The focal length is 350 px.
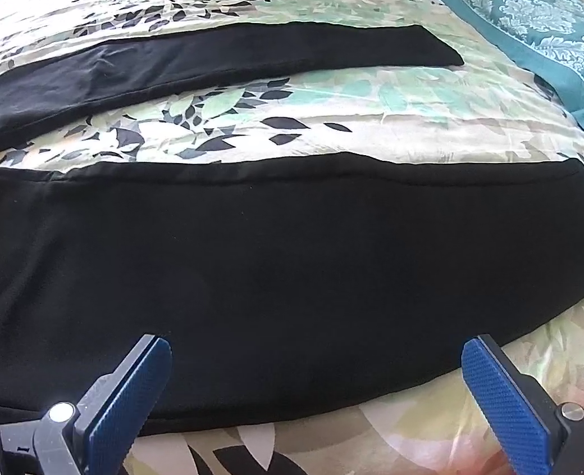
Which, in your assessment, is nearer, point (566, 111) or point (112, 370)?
point (112, 370)

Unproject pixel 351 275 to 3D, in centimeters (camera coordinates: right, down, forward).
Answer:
(3.3, 2.1, 18.9)

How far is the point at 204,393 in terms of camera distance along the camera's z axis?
14.5 cm

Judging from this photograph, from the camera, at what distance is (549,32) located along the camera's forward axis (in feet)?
1.343

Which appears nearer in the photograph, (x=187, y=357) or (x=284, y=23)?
(x=187, y=357)

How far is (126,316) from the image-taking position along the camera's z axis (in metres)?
0.165

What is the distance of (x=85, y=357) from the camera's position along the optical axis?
0.148 metres

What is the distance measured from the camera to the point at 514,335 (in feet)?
0.563

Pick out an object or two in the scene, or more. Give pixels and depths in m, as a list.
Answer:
- leaf-print cover (309, 114): 0.294 m
- teal quilted cloth (561, 37): 0.387 m

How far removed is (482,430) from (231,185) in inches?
8.32

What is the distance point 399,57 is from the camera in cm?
38.6

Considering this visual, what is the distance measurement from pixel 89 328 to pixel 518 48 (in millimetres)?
737

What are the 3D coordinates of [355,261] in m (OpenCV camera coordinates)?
(0.036, 0.013, 0.194)

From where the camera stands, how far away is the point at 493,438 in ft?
0.464

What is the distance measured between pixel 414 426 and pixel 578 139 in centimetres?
42.5

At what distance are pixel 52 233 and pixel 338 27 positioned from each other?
17.23 inches

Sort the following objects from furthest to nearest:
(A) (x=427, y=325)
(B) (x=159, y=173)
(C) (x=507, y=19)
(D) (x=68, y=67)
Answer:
(C) (x=507, y=19)
(D) (x=68, y=67)
(B) (x=159, y=173)
(A) (x=427, y=325)

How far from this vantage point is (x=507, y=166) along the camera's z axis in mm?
253
